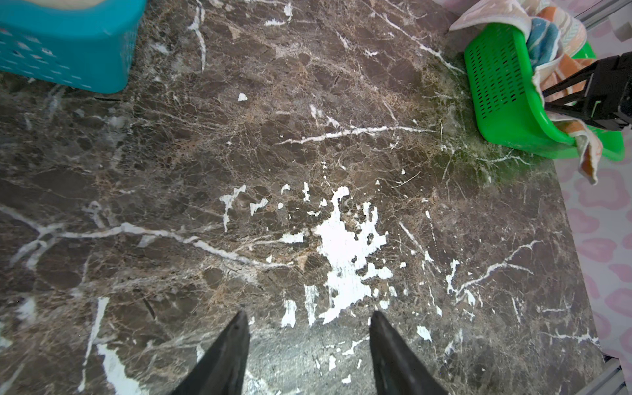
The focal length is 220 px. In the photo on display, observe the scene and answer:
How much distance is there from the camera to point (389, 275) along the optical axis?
27.1 cm

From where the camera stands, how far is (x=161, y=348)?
17.0cm

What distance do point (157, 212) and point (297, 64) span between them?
219 millimetres

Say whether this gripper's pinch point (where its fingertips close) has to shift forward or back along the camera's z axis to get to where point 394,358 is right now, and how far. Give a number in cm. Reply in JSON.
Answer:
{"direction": "back", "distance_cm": 2.7}

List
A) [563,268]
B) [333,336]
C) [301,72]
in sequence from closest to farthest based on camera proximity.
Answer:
[333,336] → [301,72] → [563,268]

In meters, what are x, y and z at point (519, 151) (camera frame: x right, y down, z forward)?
(0.454, -0.091, 0.472)

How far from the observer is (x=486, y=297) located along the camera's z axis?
33.8 cm

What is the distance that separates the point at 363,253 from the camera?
0.262m

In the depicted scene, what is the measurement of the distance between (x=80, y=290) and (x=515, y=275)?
57.1cm

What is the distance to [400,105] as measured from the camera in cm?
33.9

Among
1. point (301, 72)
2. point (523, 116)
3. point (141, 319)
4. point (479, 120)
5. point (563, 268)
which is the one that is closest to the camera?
point (141, 319)

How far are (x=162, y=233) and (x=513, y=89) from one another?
1.672ft

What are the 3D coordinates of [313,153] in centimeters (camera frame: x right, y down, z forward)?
(0.7, -4.8, 25.9)

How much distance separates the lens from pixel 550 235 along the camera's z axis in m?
0.461

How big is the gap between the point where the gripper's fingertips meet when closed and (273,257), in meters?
0.128

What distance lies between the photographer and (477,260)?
34.6 centimetres

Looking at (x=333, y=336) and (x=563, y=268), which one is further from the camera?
(x=563, y=268)

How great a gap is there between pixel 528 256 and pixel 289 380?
1.561 ft

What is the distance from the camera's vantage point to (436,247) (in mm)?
313

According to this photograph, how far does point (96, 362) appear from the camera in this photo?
0.506 feet

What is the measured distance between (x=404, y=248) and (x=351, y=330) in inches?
4.62

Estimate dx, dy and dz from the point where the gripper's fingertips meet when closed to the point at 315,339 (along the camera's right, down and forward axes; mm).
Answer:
(9, 81, 126)

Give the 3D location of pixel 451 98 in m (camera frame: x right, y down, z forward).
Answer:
(0.263, -0.167, 0.401)

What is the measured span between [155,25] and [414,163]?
13.52 inches

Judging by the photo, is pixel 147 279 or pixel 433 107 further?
pixel 433 107

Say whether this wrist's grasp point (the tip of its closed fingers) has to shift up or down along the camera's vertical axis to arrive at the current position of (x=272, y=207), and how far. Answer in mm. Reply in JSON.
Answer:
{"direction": "up", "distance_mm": 41}

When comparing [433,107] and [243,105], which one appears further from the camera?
[433,107]
